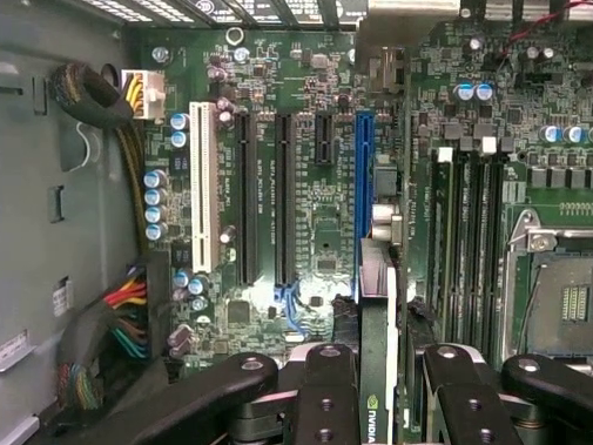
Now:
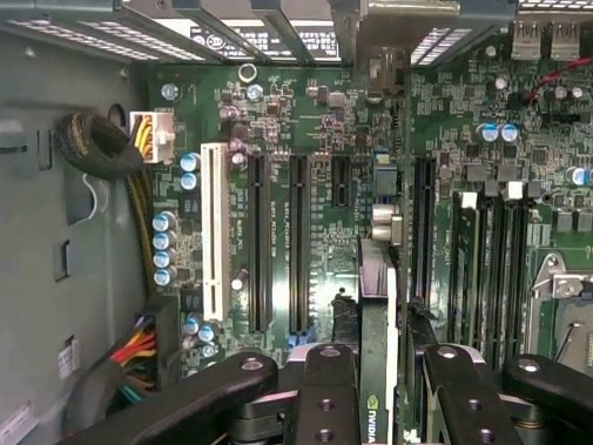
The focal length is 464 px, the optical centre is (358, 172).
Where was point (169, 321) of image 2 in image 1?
[160, 274]
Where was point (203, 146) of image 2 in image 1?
[192, 104]
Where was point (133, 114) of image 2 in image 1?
[124, 72]
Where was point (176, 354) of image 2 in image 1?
[167, 306]
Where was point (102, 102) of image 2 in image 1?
[95, 60]
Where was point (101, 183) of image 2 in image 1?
[94, 134]
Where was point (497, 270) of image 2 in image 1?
[474, 226]
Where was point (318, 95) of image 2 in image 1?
[302, 57]
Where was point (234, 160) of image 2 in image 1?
[221, 118]
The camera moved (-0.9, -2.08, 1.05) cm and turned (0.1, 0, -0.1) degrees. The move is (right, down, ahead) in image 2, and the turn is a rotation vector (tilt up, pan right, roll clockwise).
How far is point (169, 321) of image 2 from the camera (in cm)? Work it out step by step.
Same point in image 1: (160, 274)
Lens distortion: small
With the camera's turn undone = (160, 274) rotated by (-0.1, 0, 0.1) degrees = (160, 275)
Parallax in y = 275 − 321 = -46 px
Pixels from centre = 275 − 172 = 103 px
Depth = (focal length × move down − pixels from centre × move ahead) ÷ parallax = (464 × (-2.08) − 103 × 1.05) ÷ (-46) = (-965.12 − 108.15) ÷ (-46) = -1073.27 ÷ (-46) = 23.3 cm
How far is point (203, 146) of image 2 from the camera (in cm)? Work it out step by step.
Same point in image 1: (192, 104)
Lens distortion: small
With the camera's turn undone = (192, 104) rotated by (-0.1, 0, 0.1) degrees = (192, 105)
Parallax in y = 105 − 146 = -41 px
Pixels from centre = 105 − 172 = -67 px
Depth = (focal length × move down − pixels from centre × move ahead) ÷ parallax = (464 × (-2.08) − (-67) × 1.05) ÷ (-41) = (-965.12 − (-70.35)) ÷ (-41) = -894.77 ÷ (-41) = 21.8 cm
